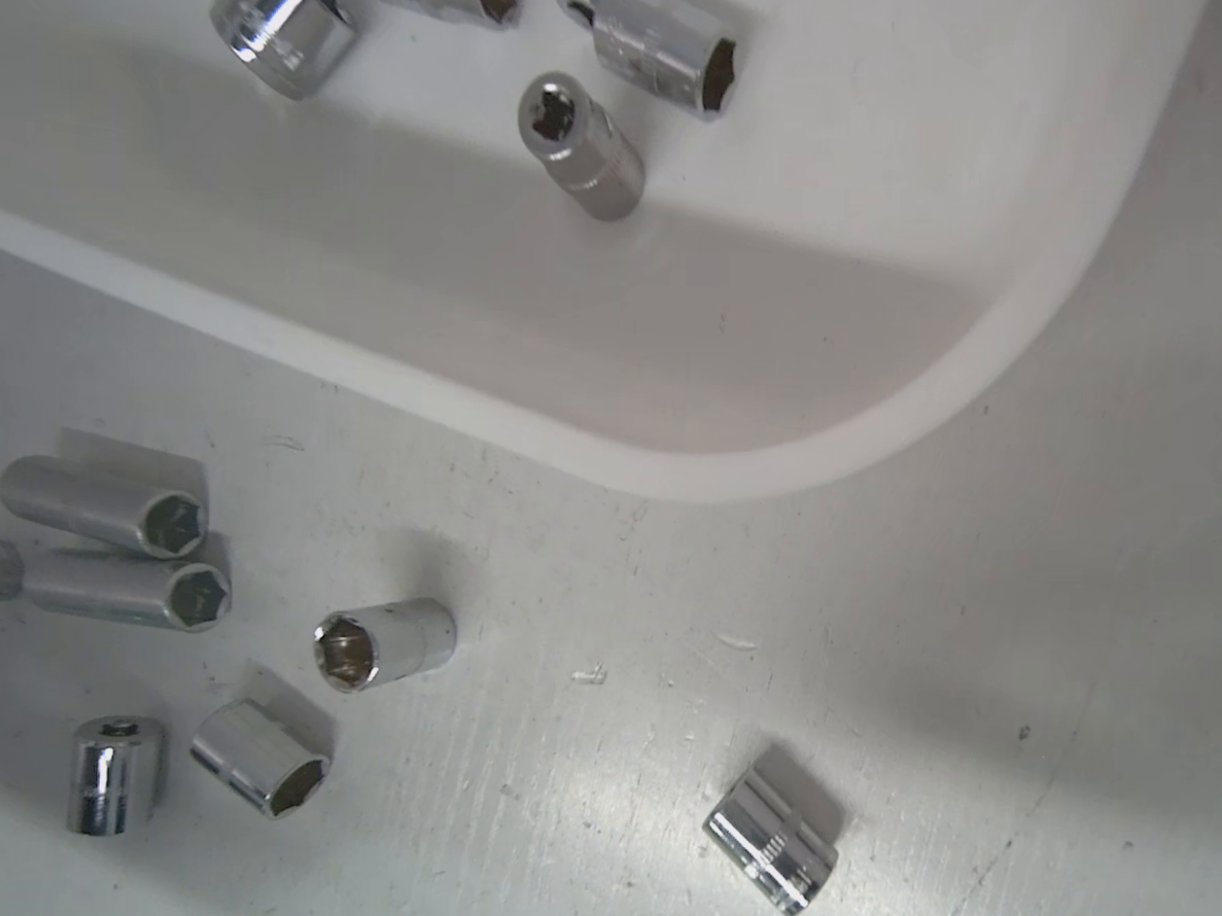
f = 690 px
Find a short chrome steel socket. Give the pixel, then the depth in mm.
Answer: (771, 846), 151 mm
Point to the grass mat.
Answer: I can't find the grass mat in this picture.
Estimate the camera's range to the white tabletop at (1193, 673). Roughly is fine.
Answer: 133 mm
